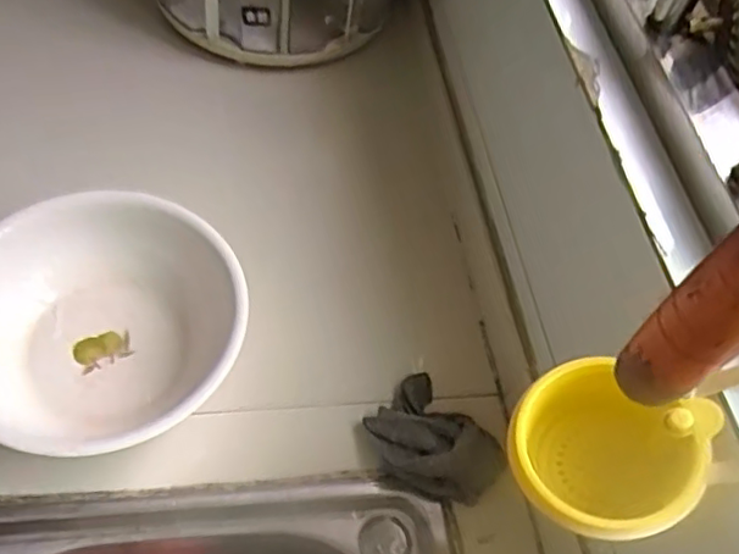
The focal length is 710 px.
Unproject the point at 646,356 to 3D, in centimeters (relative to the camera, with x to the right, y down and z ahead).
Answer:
(9.5, 2.8, 25.5)

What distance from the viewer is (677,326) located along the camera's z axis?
0.237m

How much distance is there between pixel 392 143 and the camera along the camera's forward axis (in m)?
0.891

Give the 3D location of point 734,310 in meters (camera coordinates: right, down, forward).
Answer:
(0.105, 0.010, 0.216)

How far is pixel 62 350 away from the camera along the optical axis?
21.23 inches

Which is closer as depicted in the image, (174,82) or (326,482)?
(326,482)

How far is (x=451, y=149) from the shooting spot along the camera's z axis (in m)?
0.901

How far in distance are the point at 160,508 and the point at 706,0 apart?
479 millimetres

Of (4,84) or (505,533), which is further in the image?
(4,84)

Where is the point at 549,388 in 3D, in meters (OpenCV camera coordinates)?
(0.091, 0.058, 0.372)

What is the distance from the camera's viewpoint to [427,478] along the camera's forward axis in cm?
50.4

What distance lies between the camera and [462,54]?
2.754ft

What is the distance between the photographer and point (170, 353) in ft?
1.856

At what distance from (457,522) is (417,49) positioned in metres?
0.529

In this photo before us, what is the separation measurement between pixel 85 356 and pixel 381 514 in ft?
0.855

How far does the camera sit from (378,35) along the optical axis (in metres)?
0.787

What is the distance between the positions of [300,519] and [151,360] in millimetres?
172

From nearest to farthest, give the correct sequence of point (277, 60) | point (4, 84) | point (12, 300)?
point (12, 300) → point (277, 60) → point (4, 84)

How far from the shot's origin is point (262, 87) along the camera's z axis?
0.796 m

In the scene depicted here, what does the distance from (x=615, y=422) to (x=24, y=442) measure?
36.2 centimetres

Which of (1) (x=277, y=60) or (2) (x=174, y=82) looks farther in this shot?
(2) (x=174, y=82)

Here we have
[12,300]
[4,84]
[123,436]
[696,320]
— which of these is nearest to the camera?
[696,320]

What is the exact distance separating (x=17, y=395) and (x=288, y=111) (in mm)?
475
